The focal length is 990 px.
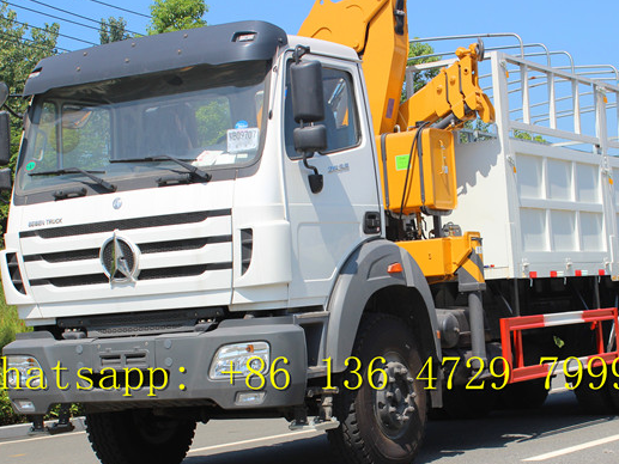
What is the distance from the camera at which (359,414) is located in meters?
7.15

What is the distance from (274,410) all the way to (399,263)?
1536mm

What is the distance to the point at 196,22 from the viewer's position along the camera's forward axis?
798 inches

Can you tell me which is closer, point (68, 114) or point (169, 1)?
point (68, 114)

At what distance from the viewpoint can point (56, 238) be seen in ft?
23.5

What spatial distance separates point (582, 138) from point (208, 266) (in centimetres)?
544

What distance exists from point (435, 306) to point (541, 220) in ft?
6.06

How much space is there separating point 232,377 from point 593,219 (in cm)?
547

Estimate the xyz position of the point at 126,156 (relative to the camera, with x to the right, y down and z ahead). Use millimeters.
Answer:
(-1299, -539, 7148)

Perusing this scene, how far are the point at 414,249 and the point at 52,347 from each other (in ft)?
10.2

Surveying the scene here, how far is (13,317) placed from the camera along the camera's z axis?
2112 centimetres

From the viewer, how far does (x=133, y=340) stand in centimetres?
681

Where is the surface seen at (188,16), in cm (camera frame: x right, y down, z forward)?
(-243, -435, 2030)

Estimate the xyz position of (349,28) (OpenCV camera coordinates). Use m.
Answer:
(0.35, -1.80, 8.85)

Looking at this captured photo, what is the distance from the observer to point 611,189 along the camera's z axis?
10962 millimetres

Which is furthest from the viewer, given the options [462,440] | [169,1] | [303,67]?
[169,1]

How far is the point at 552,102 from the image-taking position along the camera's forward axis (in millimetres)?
10174

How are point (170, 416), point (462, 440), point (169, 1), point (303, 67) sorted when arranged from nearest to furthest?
point (303, 67), point (170, 416), point (462, 440), point (169, 1)

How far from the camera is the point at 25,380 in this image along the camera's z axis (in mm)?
7271

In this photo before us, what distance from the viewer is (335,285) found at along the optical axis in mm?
7193

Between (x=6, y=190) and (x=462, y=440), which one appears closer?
(x=6, y=190)

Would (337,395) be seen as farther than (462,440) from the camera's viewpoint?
No

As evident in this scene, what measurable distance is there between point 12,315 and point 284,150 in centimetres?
1599
